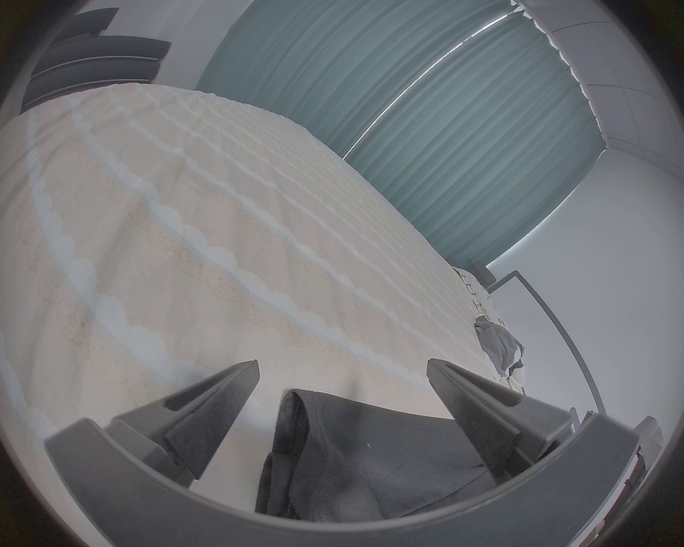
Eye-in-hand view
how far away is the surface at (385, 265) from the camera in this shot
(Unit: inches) 13.0 in
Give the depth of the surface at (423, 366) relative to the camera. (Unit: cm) 21.6 cm
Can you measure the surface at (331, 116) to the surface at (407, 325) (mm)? 1593 mm
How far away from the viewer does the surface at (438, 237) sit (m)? 1.588 m
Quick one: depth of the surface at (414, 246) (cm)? 64.5 cm
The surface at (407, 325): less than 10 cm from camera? Nope
